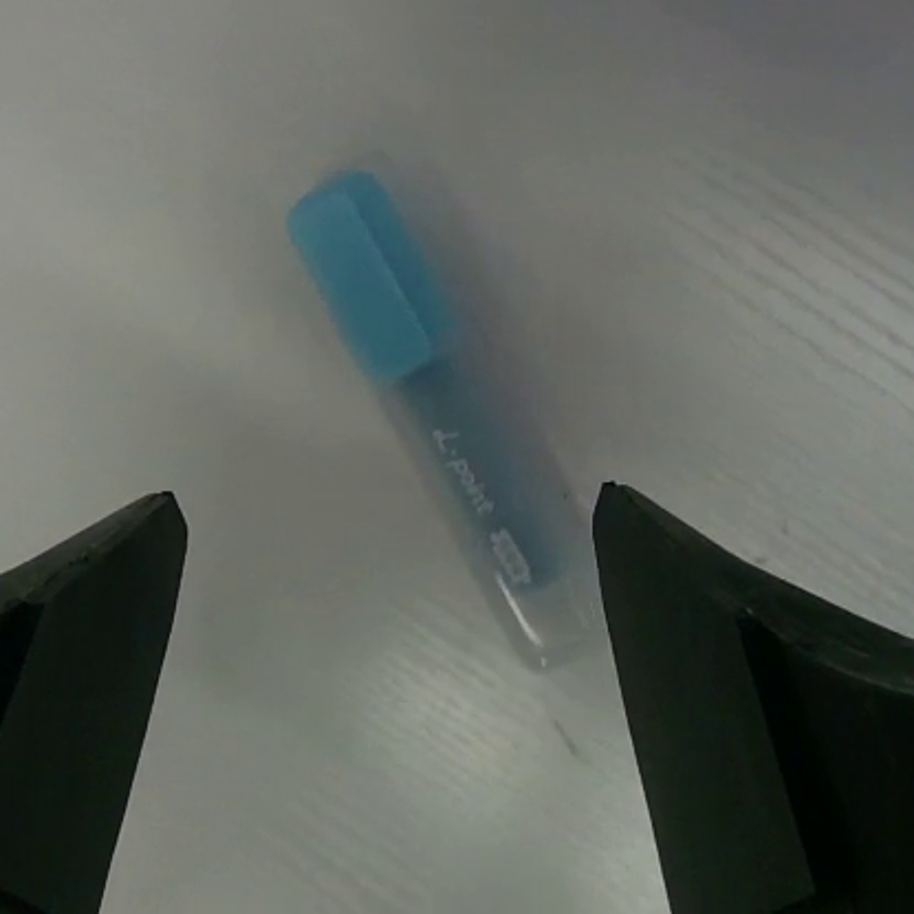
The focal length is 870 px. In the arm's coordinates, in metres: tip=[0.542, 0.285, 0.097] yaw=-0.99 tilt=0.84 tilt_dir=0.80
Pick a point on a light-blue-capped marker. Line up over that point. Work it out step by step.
Light-blue-capped marker: at (494, 474)
Spot straight below the gripper: (454, 457)
Error right in the picture ≈ 0.010 m
Error up in the picture ≈ -0.004 m
Picture right, in the arm's axes = (cos(yaw), sin(yaw)) = (cos(-0.99), sin(-0.99)) = (0.549, -0.836)
Picture up, in the arm's axes = (-sin(yaw), cos(yaw)) = (0.836, 0.549)
Move = error right × picture right + error up × picture up = 0.010 × (0.549, -0.836) + (-0.004) × (0.836, 0.549) = (0.002, -0.011) m
New position = tip + move = (0.542, 0.285) + (0.002, -0.011) = (0.544, 0.274) m
Length of the move = √(0.002² + (-0.011)²) = 0.011 m
Lined up to begin with (within 0.02 m)? 0.011 < 0.02, so yes
